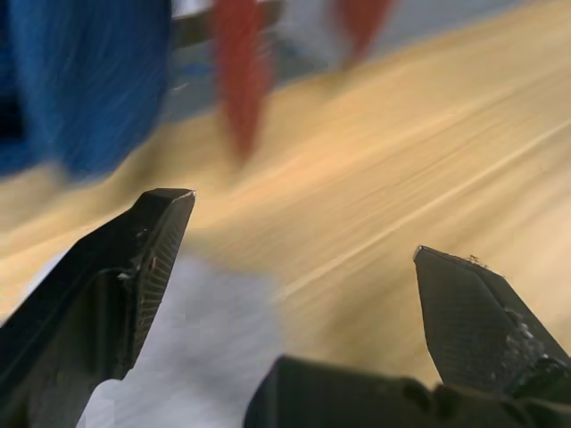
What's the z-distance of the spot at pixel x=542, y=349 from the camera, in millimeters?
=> 62
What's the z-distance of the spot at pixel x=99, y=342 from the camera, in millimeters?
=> 65
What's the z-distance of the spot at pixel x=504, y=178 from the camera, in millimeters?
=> 212
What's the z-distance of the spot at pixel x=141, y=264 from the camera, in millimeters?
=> 65
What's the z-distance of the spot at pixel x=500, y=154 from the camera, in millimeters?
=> 219
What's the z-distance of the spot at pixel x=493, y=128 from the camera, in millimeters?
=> 228
